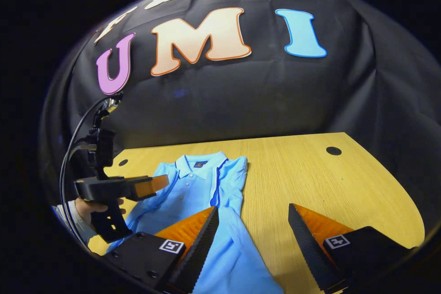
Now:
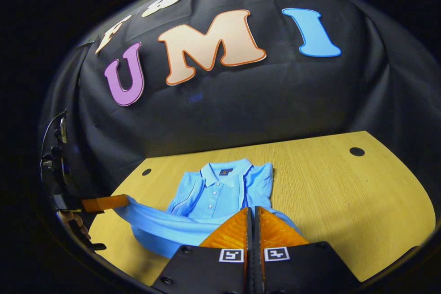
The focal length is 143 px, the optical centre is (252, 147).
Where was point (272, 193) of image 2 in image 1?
[244, 186]
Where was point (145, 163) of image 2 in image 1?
[123, 153]
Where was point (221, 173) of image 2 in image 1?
[196, 165]
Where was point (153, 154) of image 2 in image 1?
[132, 145]
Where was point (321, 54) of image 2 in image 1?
[306, 55]
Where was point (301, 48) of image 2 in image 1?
[286, 47]
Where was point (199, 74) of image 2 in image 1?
[183, 66]
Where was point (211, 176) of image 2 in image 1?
[185, 168]
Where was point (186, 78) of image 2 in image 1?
[170, 70]
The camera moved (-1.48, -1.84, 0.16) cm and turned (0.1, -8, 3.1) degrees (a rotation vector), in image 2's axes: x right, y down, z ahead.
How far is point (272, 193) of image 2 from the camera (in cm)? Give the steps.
Match in image 1: (244, 186)
Lens distortion: too large to triangulate
Depth ≈ 32.7 cm
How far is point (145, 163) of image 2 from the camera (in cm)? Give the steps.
Match in image 1: (123, 153)
Lens distortion: too large to triangulate
Depth ≈ 57.3 cm
